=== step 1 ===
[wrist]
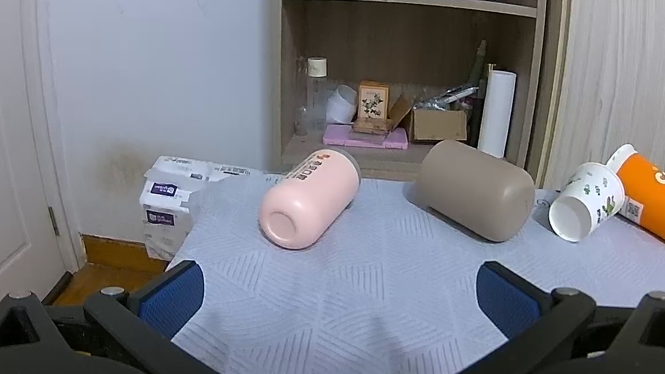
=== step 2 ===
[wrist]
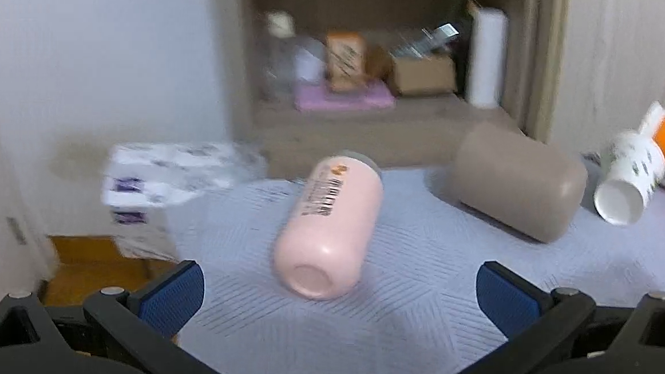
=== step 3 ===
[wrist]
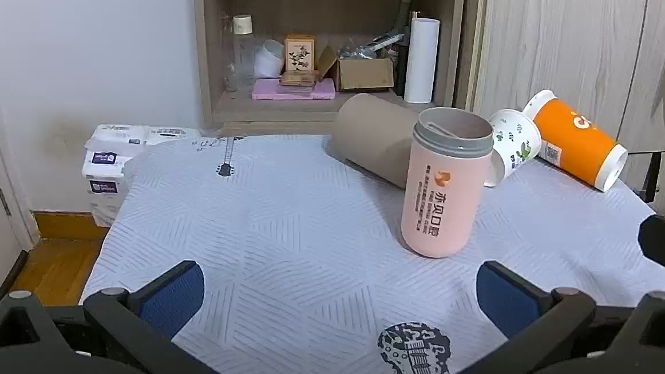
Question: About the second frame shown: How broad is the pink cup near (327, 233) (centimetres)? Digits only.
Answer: 6.0

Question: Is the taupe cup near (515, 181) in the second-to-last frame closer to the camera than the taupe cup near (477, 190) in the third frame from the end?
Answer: Yes

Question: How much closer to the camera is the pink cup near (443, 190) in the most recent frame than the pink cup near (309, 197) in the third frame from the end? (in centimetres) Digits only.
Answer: 5.6

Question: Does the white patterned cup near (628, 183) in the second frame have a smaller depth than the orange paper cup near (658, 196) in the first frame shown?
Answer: Yes

